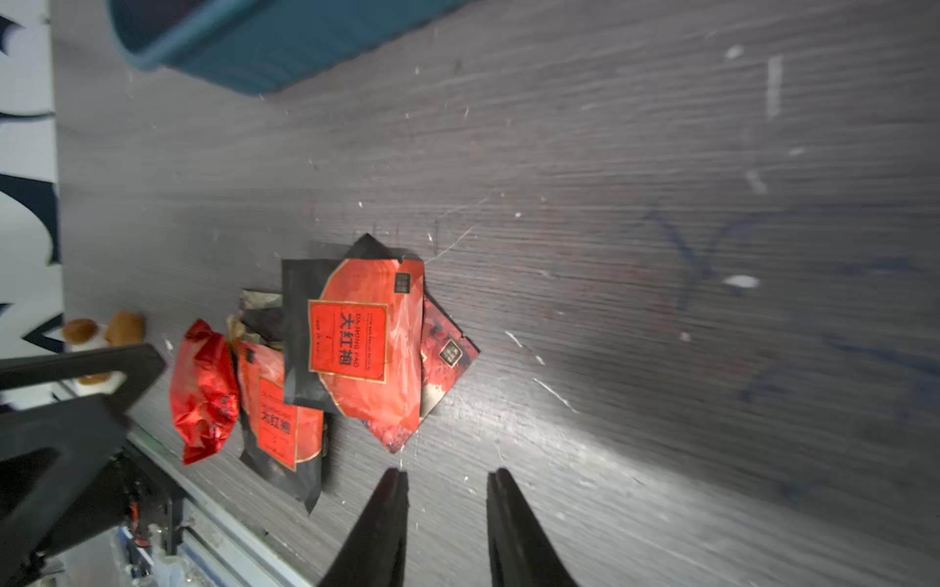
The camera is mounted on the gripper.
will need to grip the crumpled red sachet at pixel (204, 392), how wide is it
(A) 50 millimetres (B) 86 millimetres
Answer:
A
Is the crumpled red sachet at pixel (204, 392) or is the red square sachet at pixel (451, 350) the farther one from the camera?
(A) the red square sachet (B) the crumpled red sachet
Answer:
B
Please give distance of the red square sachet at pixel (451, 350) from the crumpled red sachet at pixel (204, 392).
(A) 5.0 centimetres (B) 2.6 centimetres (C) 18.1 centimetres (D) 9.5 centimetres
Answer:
C
